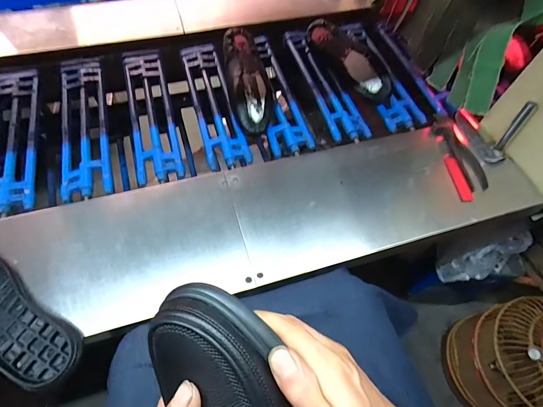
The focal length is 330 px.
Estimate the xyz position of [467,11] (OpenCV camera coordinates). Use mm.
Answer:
(390, -382, 656)

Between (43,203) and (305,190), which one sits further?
(43,203)

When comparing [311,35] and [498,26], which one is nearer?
[498,26]

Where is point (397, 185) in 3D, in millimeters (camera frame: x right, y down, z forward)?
(243, -35, 637)

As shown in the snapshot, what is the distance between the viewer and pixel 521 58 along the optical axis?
2.779 ft

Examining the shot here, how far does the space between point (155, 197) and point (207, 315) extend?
406mm

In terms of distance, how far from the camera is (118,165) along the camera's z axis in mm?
907

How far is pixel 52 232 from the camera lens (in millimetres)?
548

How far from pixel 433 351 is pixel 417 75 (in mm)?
929

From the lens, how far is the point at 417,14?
0.829m

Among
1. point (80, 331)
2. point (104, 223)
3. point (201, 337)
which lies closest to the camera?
point (201, 337)

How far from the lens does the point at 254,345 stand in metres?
0.233

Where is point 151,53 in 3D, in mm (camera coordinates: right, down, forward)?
(-301, -377, 827)

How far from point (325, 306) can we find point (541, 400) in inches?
31.55

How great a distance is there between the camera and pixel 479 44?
625 millimetres

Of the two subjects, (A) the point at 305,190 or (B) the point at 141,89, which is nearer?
(A) the point at 305,190

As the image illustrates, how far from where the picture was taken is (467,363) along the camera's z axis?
3.554 ft

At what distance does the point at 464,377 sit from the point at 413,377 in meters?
0.835

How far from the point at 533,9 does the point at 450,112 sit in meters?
0.276

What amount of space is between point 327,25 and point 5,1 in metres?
0.689

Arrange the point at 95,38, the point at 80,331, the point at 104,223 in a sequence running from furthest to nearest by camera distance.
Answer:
the point at 95,38
the point at 104,223
the point at 80,331

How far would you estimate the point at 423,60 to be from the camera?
81.6cm

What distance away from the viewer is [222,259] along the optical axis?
547mm
